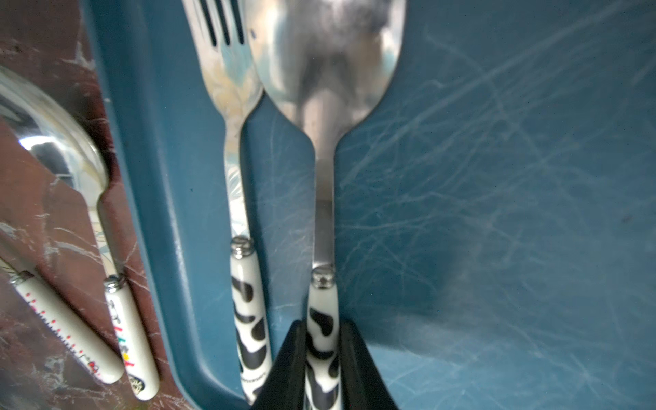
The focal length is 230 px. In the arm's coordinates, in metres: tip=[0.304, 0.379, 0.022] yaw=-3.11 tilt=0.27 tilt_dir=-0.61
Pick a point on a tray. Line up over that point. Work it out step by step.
Tray: at (495, 211)
Where the gripper would land: (324, 333)
Gap right in the picture ≈ 0.052 m
Gap up in the picture ≈ 0.054 m
Picture right, in the arm's axes = (cos(yaw), sin(yaw)) = (cos(-3.11), sin(-3.11)) = (-1.000, -0.032)
Picture up, in the arm's axes = (-sin(yaw), cos(yaw)) = (0.032, -1.000)
Move = gap right · picture right + gap up · picture up = 0.052 · (-1.000, -0.032) + 0.054 · (0.032, -1.000) = (-0.050, -0.056) m
Target = tip + move = (0.304, 0.379) + (-0.050, -0.056) = (0.254, 0.323) m
Length of the move = √((-0.050)² + (-0.056)²) = 0.075 m
Lined up before moving (within 0.02 m)? 0.075 ≥ 0.02, so no
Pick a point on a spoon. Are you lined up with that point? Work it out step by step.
Spoon: at (324, 46)
Where the gripper would land: (324, 333)
Gap right in the picture ≈ 0.002 m
Gap up in the picture ≈ 0.095 m
Picture right, in the arm's axes = (cos(yaw), sin(yaw)) = (cos(-3.11), sin(-3.11)) = (-1.000, -0.032)
Picture up, in the arm's axes = (-sin(yaw), cos(yaw)) = (0.032, -1.000)
Move = gap right · picture right + gap up · picture up = 0.002 · (-1.000, -0.032) + 0.095 · (0.032, -1.000) = (0.001, -0.095) m
Target = tip + move = (0.304, 0.379) + (0.001, -0.095) = (0.305, 0.284) m
Length of the move = √(0.001² + (-0.095)²) = 0.095 m
Lined up (within 0.02 m)? 0.095 ≥ 0.02, so no
